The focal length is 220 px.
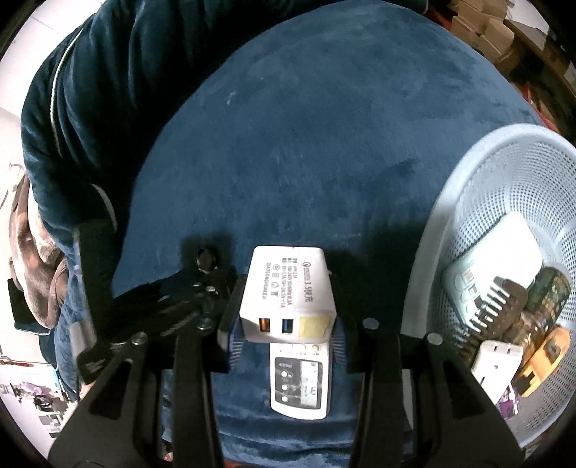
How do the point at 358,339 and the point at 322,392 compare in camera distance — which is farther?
the point at 322,392

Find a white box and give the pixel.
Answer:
[504,248]

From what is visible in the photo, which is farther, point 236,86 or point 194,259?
point 236,86

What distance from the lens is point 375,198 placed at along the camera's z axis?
180 mm

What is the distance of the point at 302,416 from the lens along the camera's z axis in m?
0.14

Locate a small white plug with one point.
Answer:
(496, 360)

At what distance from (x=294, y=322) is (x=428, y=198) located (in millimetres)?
155

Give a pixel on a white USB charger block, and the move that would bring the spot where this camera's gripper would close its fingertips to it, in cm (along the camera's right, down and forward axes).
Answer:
(288, 292), offset (0.1, -1.0, -3.7)

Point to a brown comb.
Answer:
(498, 298)

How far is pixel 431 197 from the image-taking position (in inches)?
6.22

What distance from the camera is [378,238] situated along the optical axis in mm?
173

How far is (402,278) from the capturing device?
15.7cm

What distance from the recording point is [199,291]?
6.79 inches

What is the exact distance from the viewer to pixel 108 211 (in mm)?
326

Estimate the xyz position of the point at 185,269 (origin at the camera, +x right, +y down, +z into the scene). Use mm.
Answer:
(-123, 49, 256)

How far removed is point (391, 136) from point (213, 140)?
0.762 ft

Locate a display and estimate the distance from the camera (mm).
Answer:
[305, 381], 155 mm

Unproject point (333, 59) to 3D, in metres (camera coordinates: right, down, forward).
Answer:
(0.067, -0.233, 0.232)

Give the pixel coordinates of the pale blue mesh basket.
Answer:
[449, 201]

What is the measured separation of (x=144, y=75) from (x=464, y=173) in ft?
1.44

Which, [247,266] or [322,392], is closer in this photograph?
[322,392]

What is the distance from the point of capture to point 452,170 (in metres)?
0.15

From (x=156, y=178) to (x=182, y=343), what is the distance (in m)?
0.35
